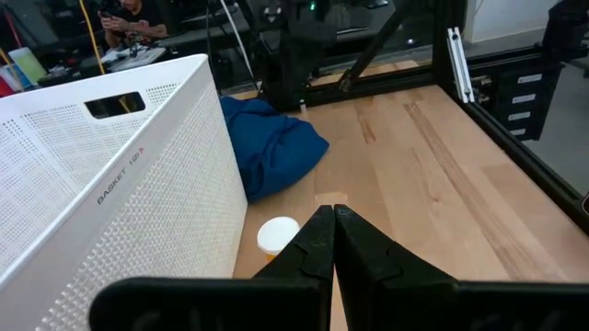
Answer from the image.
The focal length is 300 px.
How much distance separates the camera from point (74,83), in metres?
0.370 metres
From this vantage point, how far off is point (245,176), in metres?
0.437 metres
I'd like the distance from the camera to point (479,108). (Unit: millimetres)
537 millimetres
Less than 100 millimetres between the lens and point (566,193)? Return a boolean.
False
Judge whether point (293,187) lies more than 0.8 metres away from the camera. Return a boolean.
False
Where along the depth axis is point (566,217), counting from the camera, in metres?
0.329 metres
